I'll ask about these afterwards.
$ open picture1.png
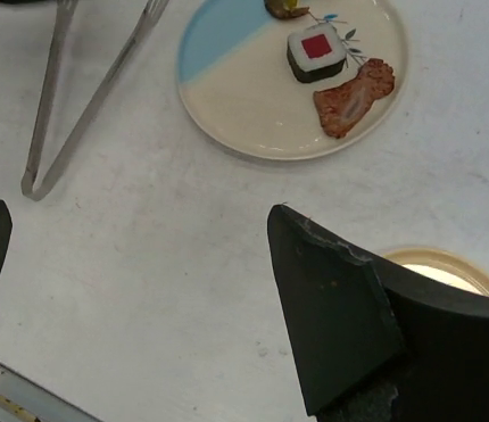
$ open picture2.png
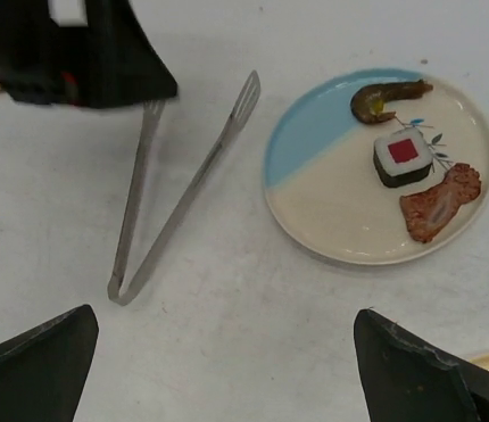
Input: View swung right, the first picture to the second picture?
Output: no
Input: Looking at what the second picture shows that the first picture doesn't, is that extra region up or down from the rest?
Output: up
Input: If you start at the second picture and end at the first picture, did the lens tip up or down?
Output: down
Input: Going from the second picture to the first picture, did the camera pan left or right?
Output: right
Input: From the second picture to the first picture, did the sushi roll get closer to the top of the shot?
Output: yes
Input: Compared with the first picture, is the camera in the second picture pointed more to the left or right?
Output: left
